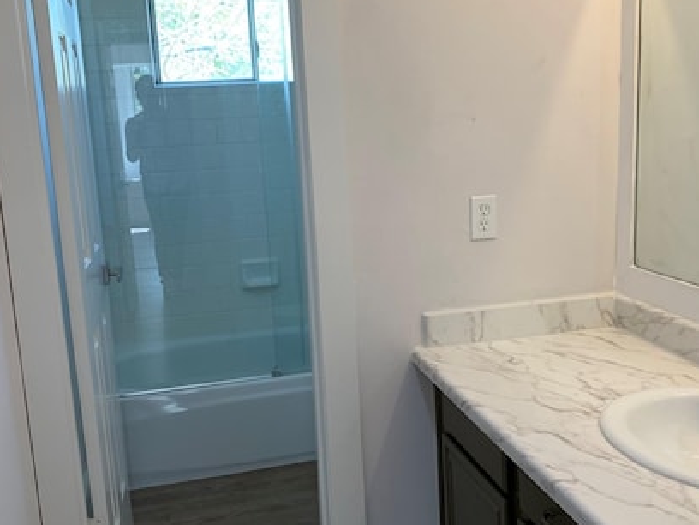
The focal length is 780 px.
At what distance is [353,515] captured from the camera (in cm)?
213

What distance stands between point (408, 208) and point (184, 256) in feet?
6.05

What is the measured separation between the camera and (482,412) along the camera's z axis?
5.21 ft

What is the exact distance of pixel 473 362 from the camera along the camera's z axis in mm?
1922

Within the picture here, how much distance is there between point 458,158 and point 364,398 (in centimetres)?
68

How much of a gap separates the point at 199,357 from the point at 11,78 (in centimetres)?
203

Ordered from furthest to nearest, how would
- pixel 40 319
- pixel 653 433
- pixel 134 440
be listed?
pixel 134 440
pixel 40 319
pixel 653 433

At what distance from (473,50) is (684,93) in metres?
0.52

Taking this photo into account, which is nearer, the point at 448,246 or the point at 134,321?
the point at 448,246

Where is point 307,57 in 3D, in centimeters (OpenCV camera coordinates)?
(-10, -49, 187)

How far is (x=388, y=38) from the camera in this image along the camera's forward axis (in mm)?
1923

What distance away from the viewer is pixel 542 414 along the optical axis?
5.10 feet

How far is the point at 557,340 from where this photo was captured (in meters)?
2.05

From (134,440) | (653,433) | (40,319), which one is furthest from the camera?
(134,440)

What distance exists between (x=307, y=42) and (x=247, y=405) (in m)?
1.78

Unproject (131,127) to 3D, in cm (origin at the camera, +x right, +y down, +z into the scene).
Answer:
(-96, -59, 347)

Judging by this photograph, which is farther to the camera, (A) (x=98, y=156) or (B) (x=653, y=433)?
(A) (x=98, y=156)

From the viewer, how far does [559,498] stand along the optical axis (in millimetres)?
1247

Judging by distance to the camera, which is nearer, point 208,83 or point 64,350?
point 64,350

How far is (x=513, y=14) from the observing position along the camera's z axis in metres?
1.98

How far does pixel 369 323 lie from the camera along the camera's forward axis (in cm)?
204

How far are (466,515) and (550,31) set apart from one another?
4.04 feet

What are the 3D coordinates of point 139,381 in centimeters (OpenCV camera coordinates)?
(-92, 53, 346)
